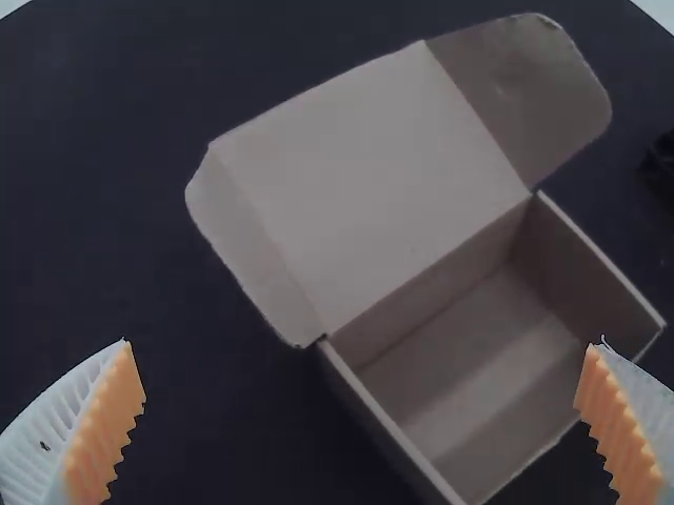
Would the lid make it through a 6 centimetres-wide passage? (Y/N) Answer: N
Work out how far the lid at <331, 199> is from the cardboard box at <371, 210>. I need it in centimeters. Answer: 2.4 centimetres
